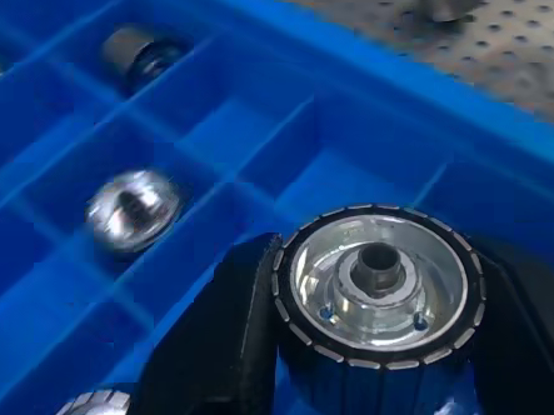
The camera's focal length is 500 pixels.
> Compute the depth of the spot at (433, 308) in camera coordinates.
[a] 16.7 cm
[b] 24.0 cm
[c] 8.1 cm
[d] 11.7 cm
[c] 8.1 cm
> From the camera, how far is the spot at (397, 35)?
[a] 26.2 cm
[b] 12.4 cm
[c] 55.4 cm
[a] 26.2 cm
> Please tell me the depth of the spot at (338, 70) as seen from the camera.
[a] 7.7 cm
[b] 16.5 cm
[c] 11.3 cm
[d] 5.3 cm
[b] 16.5 cm
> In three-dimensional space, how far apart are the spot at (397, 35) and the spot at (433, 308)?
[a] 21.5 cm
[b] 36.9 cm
[a] 21.5 cm
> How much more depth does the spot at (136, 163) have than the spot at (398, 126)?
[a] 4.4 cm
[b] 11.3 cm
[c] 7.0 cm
[a] 4.4 cm
